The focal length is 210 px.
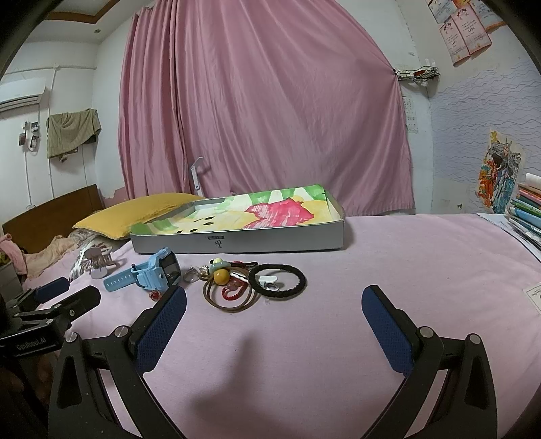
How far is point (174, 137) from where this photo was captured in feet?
4.734

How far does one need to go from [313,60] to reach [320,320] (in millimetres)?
1457

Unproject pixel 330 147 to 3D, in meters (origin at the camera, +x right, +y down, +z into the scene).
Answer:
(0.371, -0.510, 1.211)

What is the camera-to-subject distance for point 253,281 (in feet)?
0.635

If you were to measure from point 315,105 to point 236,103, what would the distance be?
1.834ft

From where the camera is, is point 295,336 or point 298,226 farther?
point 298,226

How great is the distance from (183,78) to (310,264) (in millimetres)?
1772

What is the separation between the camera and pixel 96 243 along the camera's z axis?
1.874 ft

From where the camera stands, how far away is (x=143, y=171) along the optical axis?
1644 mm

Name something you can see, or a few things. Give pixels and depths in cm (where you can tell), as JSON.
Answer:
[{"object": "pink bedspread", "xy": [405, 270], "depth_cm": 19.1}, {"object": "thick black braided hair tie", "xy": [277, 280]}, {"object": "yellow ball bead", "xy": [220, 275], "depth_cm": 20.8}, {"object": "bright painted paper", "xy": [242, 215], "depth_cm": 44.9}]

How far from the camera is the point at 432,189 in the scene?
45.33 inches

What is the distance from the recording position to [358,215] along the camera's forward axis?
1.335m

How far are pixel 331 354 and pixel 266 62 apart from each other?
1.513 m

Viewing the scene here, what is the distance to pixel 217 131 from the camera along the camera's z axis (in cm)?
136.1

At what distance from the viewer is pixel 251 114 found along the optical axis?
1.260 metres

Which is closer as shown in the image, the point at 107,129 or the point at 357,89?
the point at 357,89

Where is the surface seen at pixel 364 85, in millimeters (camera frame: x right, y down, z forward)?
(590, -909, 999)

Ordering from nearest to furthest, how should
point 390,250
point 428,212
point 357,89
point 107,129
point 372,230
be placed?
point 390,250 < point 372,230 < point 357,89 < point 428,212 < point 107,129
